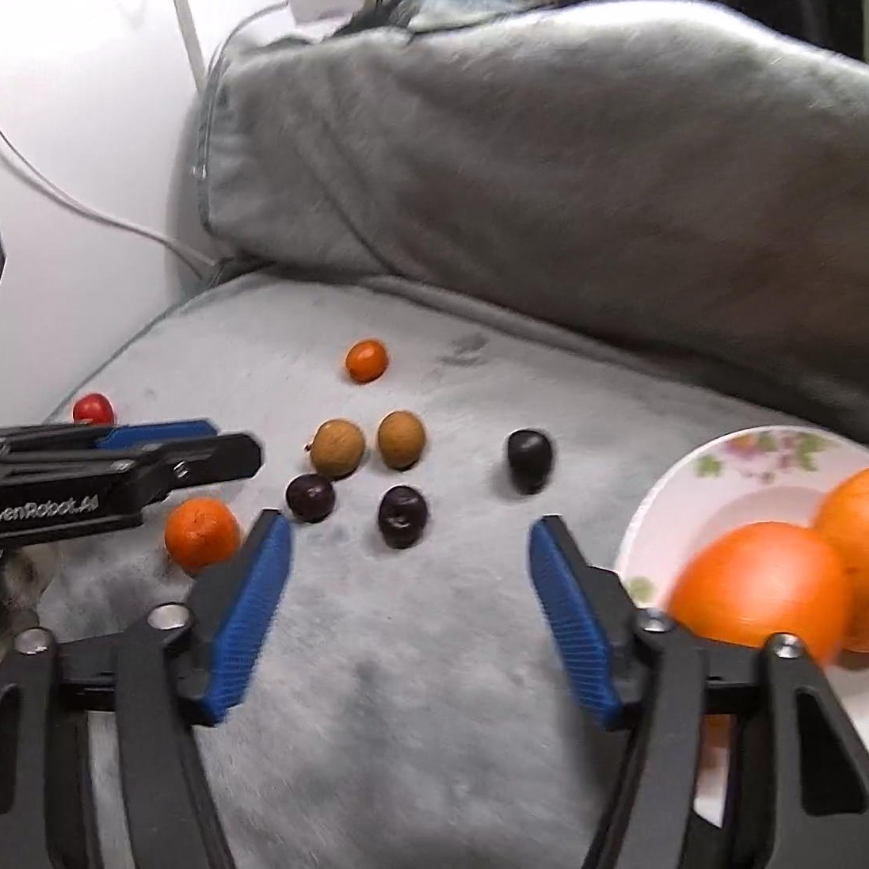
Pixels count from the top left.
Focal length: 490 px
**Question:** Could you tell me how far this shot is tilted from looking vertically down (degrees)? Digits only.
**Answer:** 43

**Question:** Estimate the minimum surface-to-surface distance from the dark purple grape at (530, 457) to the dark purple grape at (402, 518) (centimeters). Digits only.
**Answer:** 4.1

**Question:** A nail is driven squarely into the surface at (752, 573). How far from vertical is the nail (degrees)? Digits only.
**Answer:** 17

